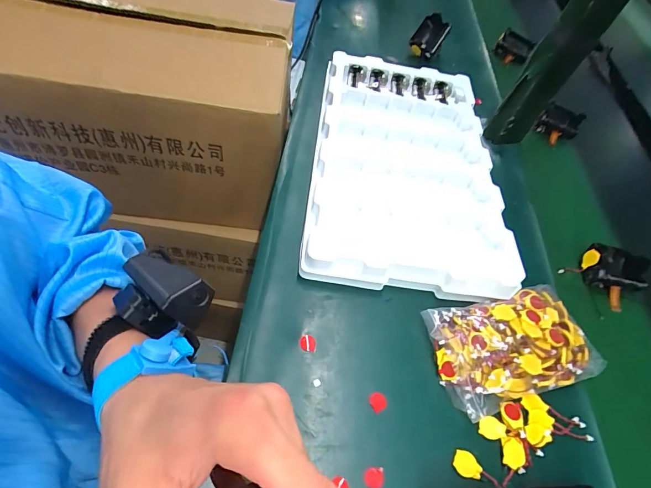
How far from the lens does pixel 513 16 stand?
116.6 cm

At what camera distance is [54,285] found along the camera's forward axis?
259mm

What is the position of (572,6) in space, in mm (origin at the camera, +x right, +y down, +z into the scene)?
(278, -267, 418)

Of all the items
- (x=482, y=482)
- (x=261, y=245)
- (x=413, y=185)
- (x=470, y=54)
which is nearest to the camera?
(x=482, y=482)

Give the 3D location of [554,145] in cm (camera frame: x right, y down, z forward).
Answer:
(39.0, -16.8, 63.2)

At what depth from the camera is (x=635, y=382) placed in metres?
0.427

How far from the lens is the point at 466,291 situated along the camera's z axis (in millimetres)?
406

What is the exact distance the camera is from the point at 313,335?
15.00 inches

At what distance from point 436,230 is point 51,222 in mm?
385

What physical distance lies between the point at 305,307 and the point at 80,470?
22.2cm

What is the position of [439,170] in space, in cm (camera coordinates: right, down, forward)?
(15.8, -10.2, 51.5)

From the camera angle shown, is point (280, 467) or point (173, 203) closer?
point (280, 467)

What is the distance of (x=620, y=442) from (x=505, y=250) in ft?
0.789

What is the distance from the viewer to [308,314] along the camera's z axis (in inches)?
15.47

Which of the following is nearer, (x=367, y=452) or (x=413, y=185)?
(x=367, y=452)

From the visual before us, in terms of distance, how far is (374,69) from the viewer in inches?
23.98

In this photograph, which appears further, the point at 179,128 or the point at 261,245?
the point at 179,128

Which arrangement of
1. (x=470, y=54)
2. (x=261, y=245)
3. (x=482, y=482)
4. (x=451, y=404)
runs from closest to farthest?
(x=482, y=482)
(x=451, y=404)
(x=261, y=245)
(x=470, y=54)

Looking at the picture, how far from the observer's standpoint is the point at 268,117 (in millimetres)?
485

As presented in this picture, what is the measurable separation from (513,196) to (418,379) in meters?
0.292

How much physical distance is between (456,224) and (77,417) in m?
0.424

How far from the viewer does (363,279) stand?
0.399 meters

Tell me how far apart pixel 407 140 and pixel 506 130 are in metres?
0.145
